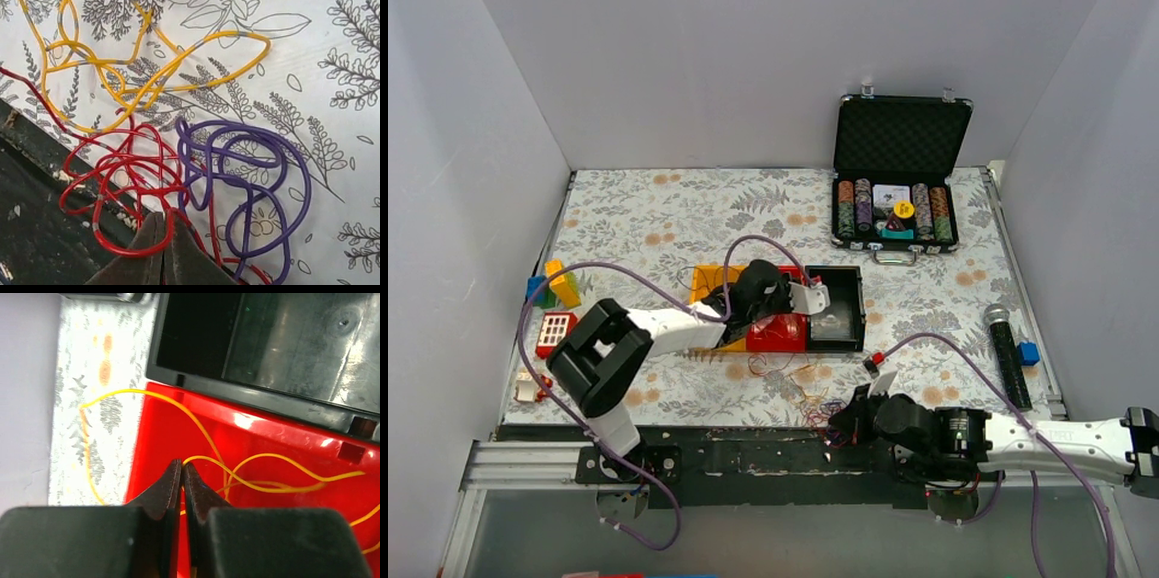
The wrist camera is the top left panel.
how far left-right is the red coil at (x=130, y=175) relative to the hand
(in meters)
left by 0.015
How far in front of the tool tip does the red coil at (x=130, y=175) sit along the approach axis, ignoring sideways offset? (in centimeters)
3.3
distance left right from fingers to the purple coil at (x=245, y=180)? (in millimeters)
right by 28
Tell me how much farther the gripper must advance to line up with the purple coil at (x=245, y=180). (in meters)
0.013
